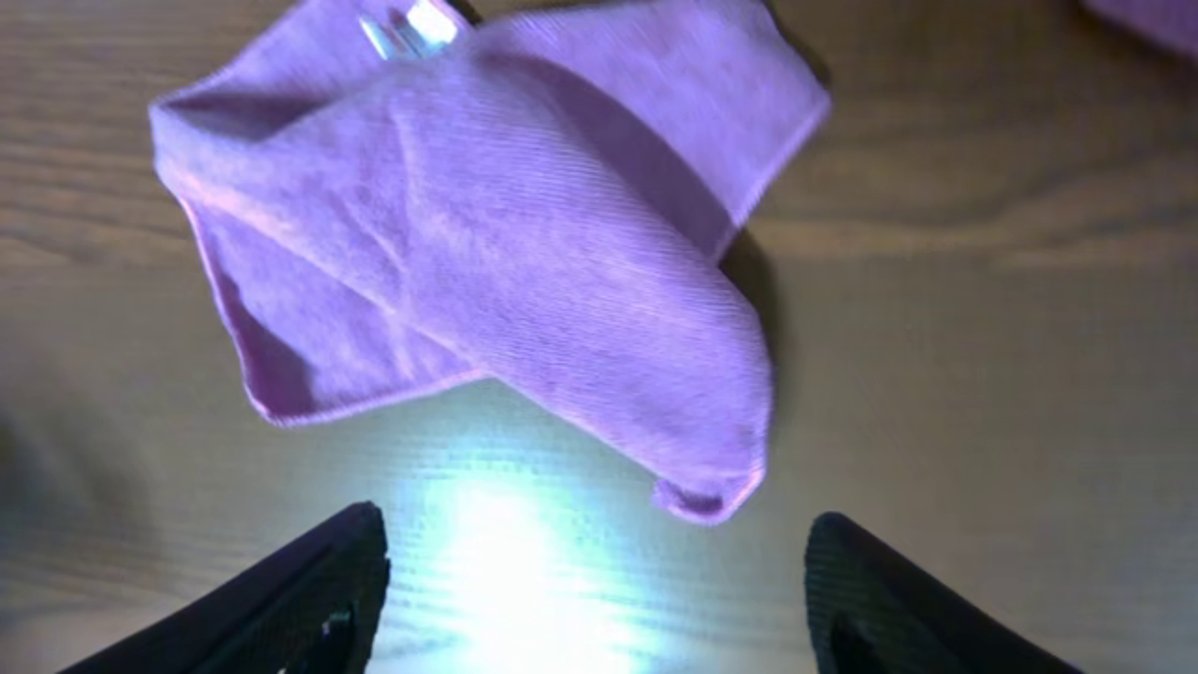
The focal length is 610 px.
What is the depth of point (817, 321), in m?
0.250
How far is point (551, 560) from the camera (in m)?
0.279
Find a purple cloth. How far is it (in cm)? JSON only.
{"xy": [468, 208], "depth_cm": 23.3}
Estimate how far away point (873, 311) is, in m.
0.246
